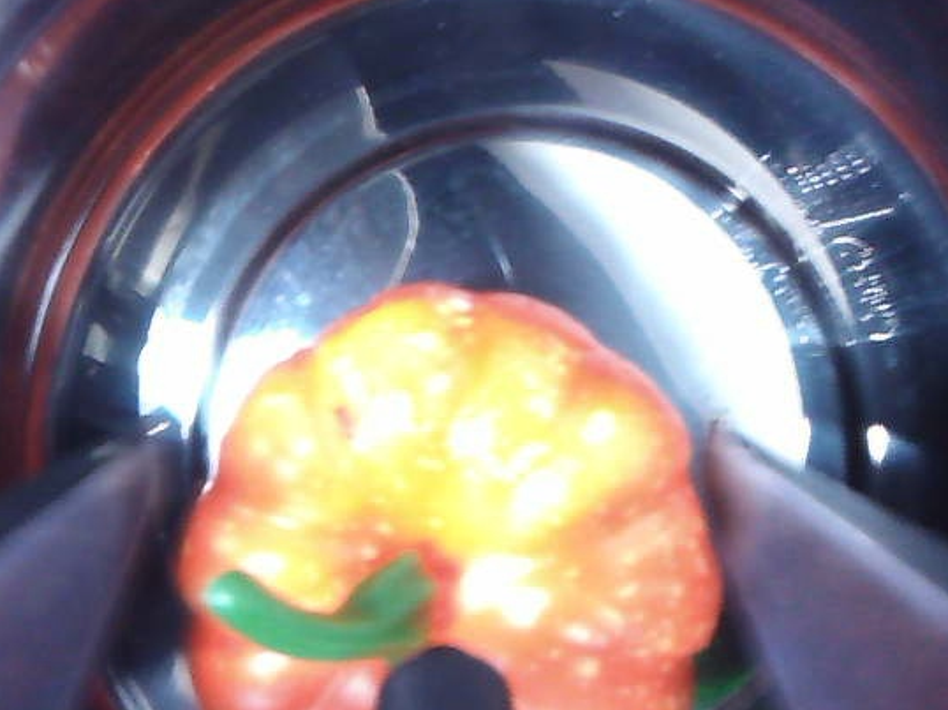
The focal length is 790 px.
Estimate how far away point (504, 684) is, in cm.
8.5
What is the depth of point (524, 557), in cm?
9.4
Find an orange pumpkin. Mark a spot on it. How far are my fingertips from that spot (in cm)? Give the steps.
Where the fingertips would meet: at (431, 441), depth ≈ 13.4 cm
Orange pumpkin: at (453, 469), depth ≈ 9.5 cm
Forward = object depth - fingertip depth = 9.5 - 13.4 = -3.9 cm
Right of the fingertips ≈ 0.3 cm
Down from the fingertips ≈ -0.4 cm
Distance = √(forward² + right² + down²) = √((-3.9)² + 0.3² + (-0.4)²) = 3.9 cm
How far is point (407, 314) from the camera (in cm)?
10.2
